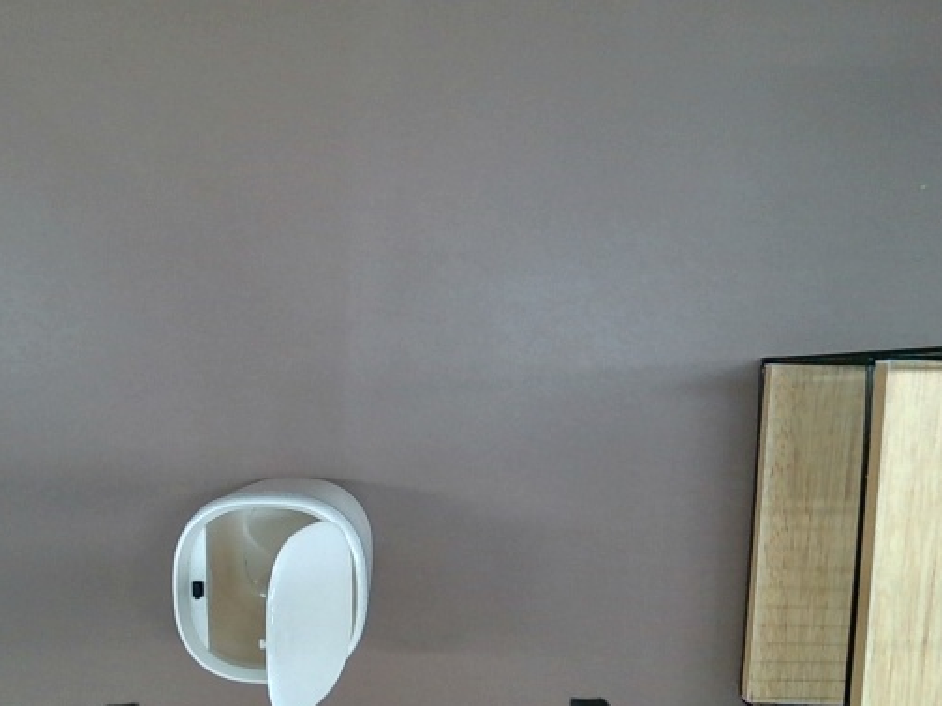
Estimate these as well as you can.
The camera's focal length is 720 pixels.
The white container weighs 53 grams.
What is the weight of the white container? 53 grams
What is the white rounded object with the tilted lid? A small bin
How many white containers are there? There is one white container.
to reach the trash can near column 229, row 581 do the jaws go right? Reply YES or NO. NO
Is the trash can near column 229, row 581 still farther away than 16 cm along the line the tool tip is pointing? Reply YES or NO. YES
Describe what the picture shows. A small white bin with its lid partly open and a wooden object with black edges rest on a plain grey-brown surface.
